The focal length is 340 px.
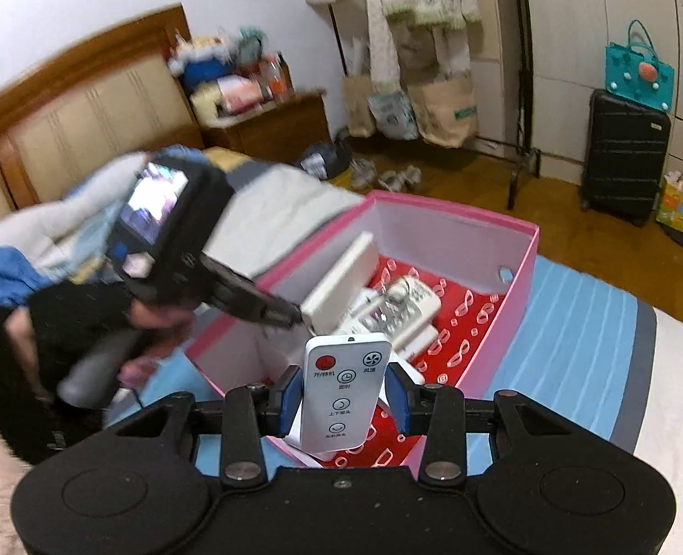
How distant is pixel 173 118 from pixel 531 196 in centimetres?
144.8

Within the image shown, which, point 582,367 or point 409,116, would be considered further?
point 409,116

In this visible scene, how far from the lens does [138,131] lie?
0.922 meters

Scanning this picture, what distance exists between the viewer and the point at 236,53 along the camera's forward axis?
106.4cm

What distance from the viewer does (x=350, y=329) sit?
32.2 centimetres

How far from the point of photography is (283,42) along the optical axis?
129.6 centimetres

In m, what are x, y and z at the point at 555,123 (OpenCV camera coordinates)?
(0.942, -0.698, 1.176)

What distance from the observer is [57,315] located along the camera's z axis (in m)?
0.145

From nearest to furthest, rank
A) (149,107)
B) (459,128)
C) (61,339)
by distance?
(61,339)
(149,107)
(459,128)

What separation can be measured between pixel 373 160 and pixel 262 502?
1775 millimetres

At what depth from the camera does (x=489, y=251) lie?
0.330m

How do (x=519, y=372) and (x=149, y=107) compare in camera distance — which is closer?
(x=519, y=372)

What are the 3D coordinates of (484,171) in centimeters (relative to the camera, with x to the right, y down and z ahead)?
(68.5, -51.8, 148.9)

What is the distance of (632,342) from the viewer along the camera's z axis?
278mm

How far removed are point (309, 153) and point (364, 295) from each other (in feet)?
2.975

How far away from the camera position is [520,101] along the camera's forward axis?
1328mm

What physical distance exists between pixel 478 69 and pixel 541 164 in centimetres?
54.7

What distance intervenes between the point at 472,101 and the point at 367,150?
653 mm

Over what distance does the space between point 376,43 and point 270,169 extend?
2.318 feet

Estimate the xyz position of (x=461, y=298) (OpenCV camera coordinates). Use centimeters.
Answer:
(13.1, 2.2, 35.6)

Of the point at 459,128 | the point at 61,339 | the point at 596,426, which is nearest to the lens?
the point at 61,339

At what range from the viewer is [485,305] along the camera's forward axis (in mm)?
338
